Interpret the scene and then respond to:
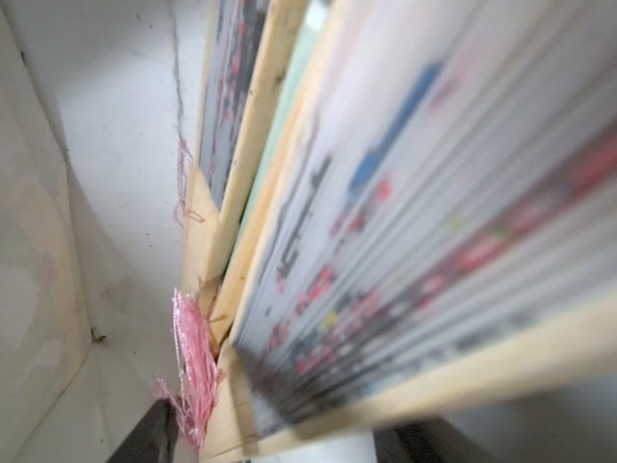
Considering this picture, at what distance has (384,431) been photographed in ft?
0.298

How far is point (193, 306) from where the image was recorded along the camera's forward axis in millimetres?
125

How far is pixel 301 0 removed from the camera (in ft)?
0.189

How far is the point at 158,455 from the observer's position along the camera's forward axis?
0.079 metres
